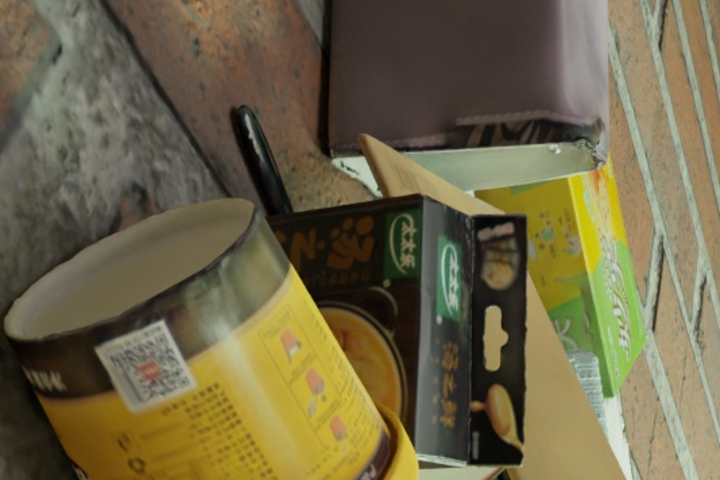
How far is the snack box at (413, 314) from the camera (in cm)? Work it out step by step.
Opposite edges: (422, 195), (424, 463)
Actual size ≈ 11.7 cm
Apparent size = sqrt((424 - 422)^2 + (463 - 195)^2) = 268 px
Focal length ≈ 1240 px
Depth = focal length * actual size / apparent size = 1240 * 11.7 / 268 = 54.1 cm
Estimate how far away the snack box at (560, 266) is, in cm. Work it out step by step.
Opposite edges: (559, 178), (606, 398)
Actual size ≈ 16.2 cm
Apparent size = sqrt((606 - 559)^2 + (398 - 178)^2) = 225 px
Depth = focal length * actual size / apparent size = 1240 * 16.2 / 225 = 89.3 cm
